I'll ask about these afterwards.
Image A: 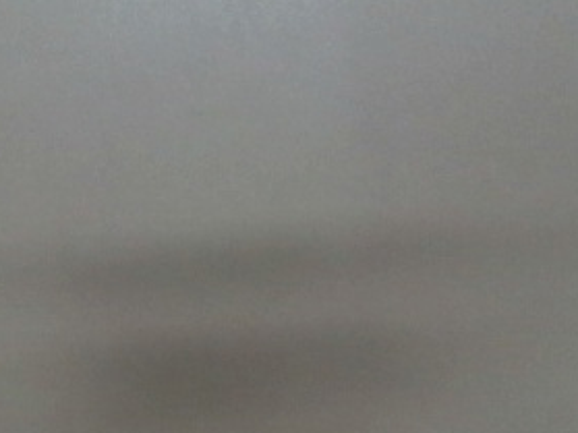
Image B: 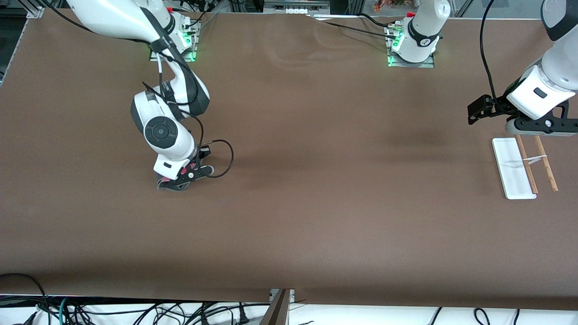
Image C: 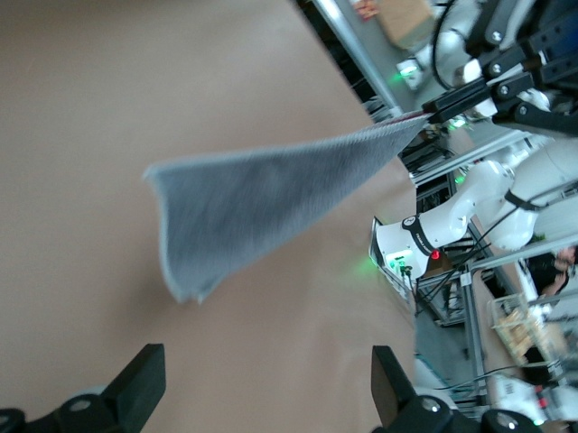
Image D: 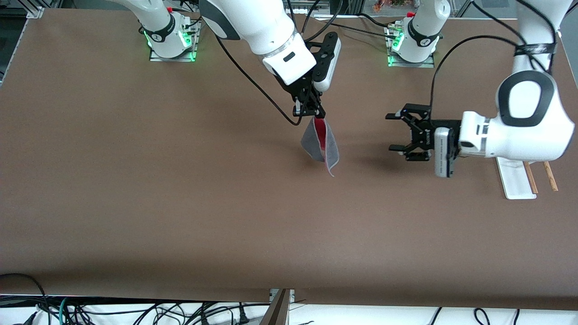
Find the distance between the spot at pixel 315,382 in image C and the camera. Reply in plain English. The estimated depth of the spot at pixel 315,382 in image C from the camera is 65.8 cm.
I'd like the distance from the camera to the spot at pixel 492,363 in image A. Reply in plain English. The camera is separated from the spot at pixel 492,363 in image A by 57.0 cm.
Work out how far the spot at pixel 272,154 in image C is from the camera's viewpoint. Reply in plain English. The spot at pixel 272,154 in image C sits 24.5 cm from the camera.
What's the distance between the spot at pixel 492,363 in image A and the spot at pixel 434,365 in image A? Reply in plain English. Measured in 3D, the distance from the spot at pixel 492,363 in image A to the spot at pixel 434,365 in image A is 4.0 cm.
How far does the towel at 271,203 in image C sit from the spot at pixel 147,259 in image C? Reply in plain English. The estimated distance from the towel at 271,203 in image C to the spot at pixel 147,259 in image C is 30.4 cm.
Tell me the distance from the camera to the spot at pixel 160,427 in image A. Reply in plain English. Relative to the camera, the spot at pixel 160,427 in image A sits at a depth of 57.0 cm.
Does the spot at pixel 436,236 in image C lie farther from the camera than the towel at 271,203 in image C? Yes.
